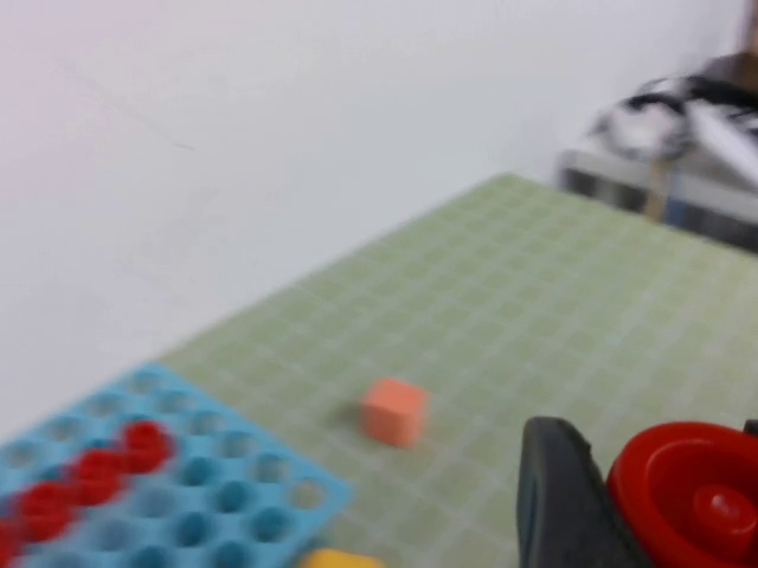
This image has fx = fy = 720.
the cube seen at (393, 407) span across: 5.1 cm.
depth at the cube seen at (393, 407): 55.0 cm.
